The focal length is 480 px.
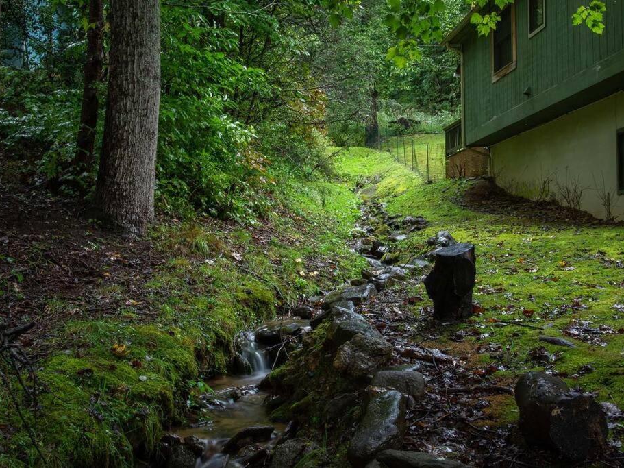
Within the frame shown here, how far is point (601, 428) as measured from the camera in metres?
2.70

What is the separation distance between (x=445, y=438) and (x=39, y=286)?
450 cm

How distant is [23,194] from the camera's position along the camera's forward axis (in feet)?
24.4

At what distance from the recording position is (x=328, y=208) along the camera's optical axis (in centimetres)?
1534

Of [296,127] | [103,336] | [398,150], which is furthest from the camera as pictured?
[398,150]

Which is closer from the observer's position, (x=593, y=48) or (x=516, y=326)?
(x=516, y=326)

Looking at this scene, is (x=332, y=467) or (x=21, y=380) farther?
(x=332, y=467)

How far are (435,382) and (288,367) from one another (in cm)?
176

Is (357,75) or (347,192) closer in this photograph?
(357,75)

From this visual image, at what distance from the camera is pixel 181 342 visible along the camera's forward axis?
195 inches

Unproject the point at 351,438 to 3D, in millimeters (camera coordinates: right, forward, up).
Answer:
(266, 3202, -1372)

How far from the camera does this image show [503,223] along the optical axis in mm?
12171

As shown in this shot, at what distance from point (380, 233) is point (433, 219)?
5.19 feet

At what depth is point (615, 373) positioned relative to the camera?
3551 mm

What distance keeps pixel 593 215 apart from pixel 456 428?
10.4 meters

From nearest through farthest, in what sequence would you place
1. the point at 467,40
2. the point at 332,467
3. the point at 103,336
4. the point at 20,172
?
1. the point at 332,467
2. the point at 103,336
3. the point at 20,172
4. the point at 467,40

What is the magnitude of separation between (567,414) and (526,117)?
11729mm

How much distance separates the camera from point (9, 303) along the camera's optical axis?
4.79m

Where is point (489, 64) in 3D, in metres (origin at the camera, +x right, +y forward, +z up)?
(5.57, 14.99, 5.31)

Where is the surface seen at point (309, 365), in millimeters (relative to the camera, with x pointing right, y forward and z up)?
(-20, 4750, -1306)

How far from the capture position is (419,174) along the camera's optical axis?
67.8 ft

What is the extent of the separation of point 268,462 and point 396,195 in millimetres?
15665

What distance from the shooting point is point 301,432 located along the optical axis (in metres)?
3.85
